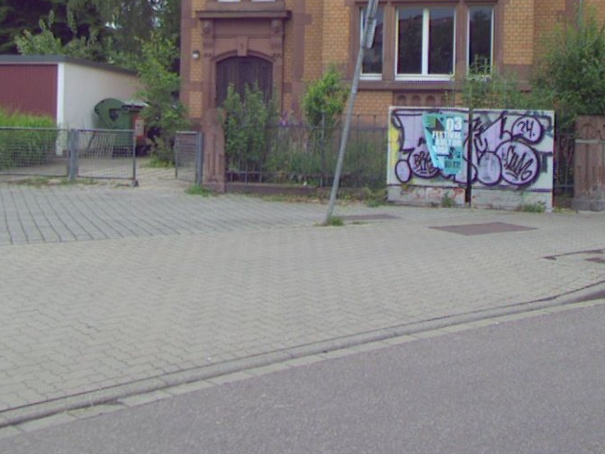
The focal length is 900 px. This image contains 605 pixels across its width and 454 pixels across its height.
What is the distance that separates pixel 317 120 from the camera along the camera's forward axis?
14819 millimetres

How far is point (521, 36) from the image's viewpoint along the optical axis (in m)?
17.4

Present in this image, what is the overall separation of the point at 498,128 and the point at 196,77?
9.49 meters

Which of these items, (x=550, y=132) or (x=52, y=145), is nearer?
(x=550, y=132)

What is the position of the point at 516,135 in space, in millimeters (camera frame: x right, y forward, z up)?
(3018, 13059, 1271)

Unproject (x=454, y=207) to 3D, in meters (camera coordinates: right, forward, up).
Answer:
(2.14, 13.13, 0.29)

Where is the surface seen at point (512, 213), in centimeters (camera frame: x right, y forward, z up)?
(282, 1254, 19)

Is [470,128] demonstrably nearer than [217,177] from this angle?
Yes

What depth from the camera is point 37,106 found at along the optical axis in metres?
21.4

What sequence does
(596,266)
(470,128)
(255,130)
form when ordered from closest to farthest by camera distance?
1. (596,266)
2. (470,128)
3. (255,130)

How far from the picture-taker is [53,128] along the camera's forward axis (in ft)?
64.2

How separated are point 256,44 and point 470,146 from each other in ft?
27.5

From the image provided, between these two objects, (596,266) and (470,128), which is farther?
(470,128)

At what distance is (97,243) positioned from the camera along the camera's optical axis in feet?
28.9

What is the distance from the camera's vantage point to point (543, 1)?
18376mm

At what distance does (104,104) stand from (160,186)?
832 cm

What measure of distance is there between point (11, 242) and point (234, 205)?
454cm

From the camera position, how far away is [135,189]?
14.7 m

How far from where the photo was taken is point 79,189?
14506mm

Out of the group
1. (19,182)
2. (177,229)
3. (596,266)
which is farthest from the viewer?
(19,182)

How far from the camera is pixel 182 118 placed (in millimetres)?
19127

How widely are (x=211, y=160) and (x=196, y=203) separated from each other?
57.7 inches

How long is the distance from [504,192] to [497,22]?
5.53 meters
